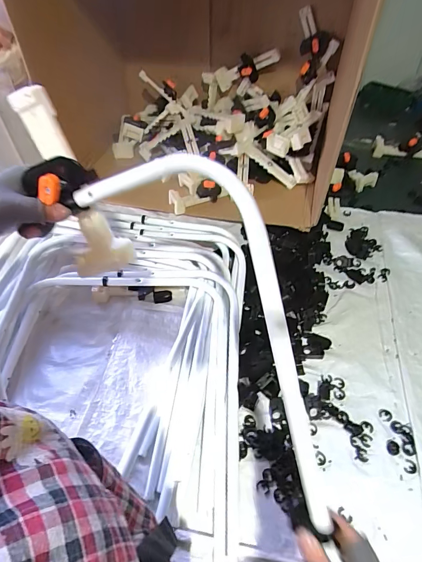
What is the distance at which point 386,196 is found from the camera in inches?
41.23

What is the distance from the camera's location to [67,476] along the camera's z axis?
7.98 inches

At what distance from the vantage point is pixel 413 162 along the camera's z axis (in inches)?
46.39

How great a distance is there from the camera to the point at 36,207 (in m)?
0.352

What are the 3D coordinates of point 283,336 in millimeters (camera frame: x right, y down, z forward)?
(60, 46, 290)

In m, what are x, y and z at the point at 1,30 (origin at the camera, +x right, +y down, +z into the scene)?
(-0.460, -0.551, 0.766)

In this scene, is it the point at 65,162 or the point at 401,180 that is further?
the point at 401,180

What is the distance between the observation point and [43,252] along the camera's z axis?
728 mm

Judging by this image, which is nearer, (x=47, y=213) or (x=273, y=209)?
(x=47, y=213)

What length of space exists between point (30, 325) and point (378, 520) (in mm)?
689

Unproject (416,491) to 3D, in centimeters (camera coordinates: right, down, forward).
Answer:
(31.2, 32.0, 52.9)

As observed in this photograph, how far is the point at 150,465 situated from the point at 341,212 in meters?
0.793

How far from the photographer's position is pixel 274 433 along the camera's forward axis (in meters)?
0.581

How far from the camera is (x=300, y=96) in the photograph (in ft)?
3.648

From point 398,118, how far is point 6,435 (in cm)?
168.4

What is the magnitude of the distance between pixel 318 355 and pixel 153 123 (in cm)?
91.5

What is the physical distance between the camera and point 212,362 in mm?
602

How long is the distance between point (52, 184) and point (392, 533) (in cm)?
63.6

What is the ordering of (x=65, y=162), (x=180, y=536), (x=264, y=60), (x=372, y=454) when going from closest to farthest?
(x=65, y=162)
(x=180, y=536)
(x=372, y=454)
(x=264, y=60)

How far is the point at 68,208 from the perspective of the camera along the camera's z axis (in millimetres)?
362

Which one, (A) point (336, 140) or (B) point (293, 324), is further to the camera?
(A) point (336, 140)

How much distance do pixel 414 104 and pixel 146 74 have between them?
1092 mm

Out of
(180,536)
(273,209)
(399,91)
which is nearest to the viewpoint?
(180,536)
